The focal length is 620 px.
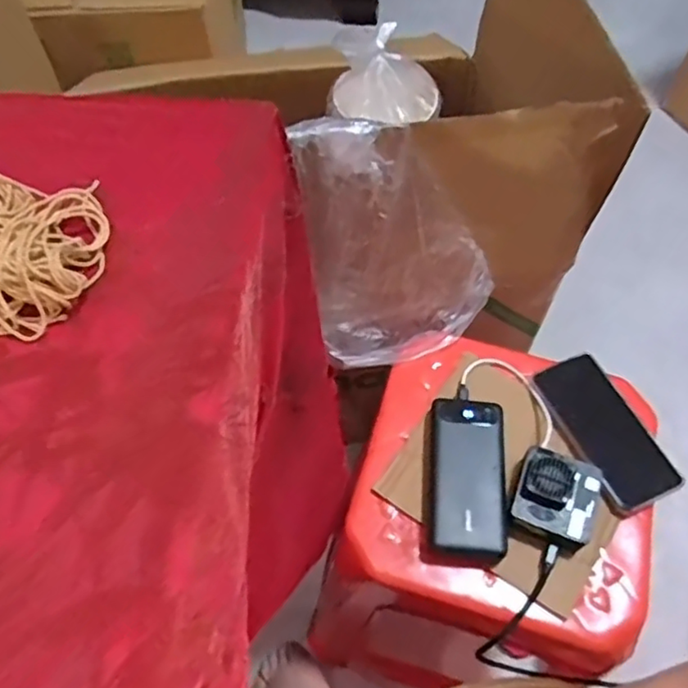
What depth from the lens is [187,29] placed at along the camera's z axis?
1168mm

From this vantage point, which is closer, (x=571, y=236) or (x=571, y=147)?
(x=571, y=147)

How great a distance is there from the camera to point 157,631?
25.4cm

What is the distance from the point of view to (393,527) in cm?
60.6

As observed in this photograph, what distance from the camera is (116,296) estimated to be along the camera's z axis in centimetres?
33.4

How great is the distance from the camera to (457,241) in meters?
0.69

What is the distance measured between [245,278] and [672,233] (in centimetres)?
121.0

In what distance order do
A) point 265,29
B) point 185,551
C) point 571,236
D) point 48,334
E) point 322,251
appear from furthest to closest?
point 265,29 > point 571,236 > point 322,251 > point 48,334 > point 185,551

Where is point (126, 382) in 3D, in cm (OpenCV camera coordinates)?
(-10.7, 1.9, 30.5)

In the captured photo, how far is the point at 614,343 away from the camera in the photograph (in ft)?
4.38

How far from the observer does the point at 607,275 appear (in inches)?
52.02

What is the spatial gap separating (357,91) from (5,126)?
64.6cm

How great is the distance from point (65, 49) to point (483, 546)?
138.2 centimetres

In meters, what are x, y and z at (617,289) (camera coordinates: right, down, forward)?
(0.583, -0.116, 1.324)

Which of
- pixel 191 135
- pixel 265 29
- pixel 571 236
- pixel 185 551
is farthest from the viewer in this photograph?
pixel 265 29

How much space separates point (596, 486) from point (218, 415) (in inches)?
16.69

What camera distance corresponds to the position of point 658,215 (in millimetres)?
1291

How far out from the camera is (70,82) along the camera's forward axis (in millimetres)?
1398

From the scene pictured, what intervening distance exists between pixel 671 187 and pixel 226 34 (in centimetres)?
97.3

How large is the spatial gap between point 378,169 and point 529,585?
0.42 m

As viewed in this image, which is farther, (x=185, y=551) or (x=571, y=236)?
(x=571, y=236)

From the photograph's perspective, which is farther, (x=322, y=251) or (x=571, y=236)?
(x=571, y=236)

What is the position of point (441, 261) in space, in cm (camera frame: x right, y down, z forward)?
(11.3, -9.5, 71.7)
